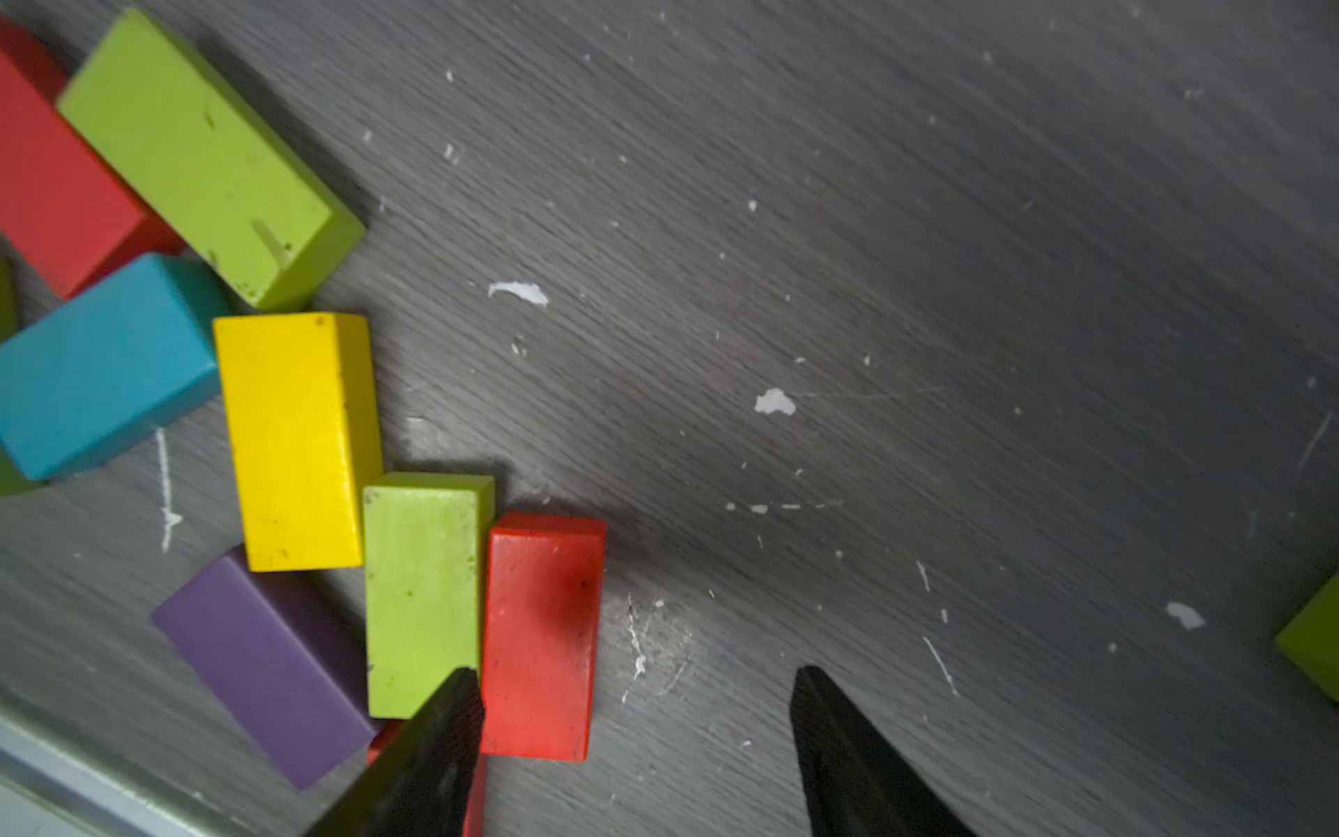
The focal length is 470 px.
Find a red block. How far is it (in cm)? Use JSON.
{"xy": [540, 638], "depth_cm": 12.2}
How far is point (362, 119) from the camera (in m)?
0.119
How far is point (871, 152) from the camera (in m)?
0.118
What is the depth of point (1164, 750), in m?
0.137
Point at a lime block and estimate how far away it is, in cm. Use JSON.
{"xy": [419, 586], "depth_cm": 12.0}
